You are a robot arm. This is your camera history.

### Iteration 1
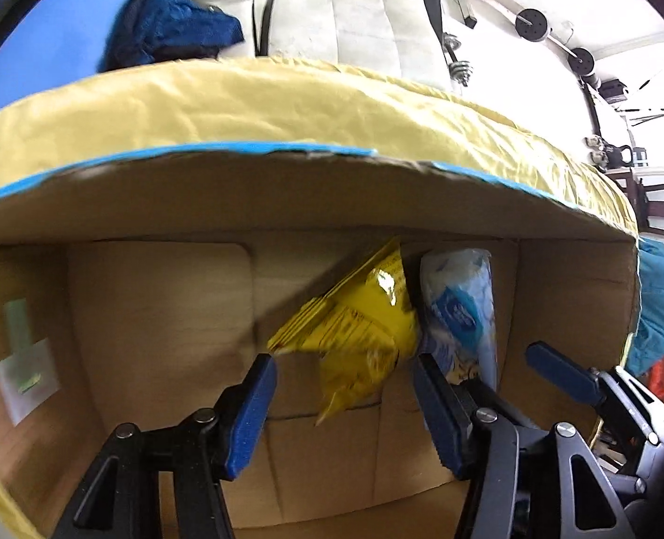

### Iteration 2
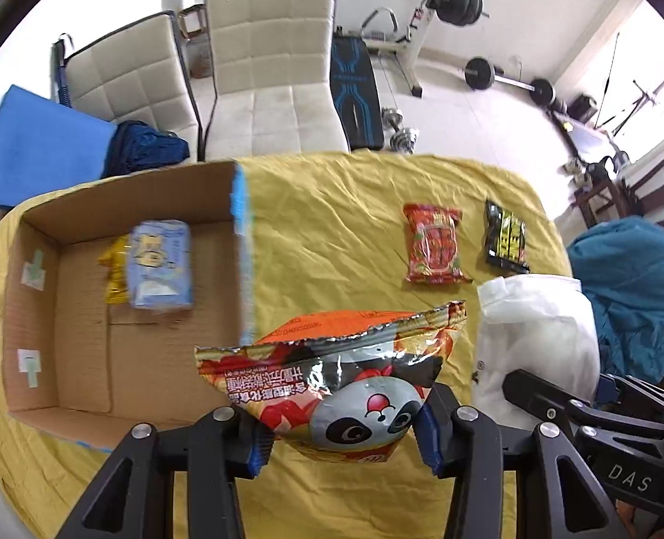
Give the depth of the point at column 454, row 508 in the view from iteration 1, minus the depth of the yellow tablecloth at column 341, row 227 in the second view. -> -18.7 cm
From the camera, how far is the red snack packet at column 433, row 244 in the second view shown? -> around 34.3 cm
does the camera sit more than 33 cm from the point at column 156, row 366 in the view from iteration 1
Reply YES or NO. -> NO
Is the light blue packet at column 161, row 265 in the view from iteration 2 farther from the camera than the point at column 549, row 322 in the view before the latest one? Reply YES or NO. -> YES
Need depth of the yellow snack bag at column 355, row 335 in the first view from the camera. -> around 11.8 cm
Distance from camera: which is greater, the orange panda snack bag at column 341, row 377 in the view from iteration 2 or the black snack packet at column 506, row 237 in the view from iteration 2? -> the black snack packet
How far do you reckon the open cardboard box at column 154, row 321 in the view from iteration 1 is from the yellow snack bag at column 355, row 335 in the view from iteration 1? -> around 11.0 cm
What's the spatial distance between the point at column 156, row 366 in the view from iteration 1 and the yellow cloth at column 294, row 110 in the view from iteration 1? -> around 16.7 cm
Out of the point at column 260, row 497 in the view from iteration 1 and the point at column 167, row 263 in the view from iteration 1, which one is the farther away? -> the point at column 260, row 497 in the view from iteration 1
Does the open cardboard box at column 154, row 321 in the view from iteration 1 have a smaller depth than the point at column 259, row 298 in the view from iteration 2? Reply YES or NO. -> YES
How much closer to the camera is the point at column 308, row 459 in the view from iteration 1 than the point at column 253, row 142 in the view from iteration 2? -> 59.6 cm
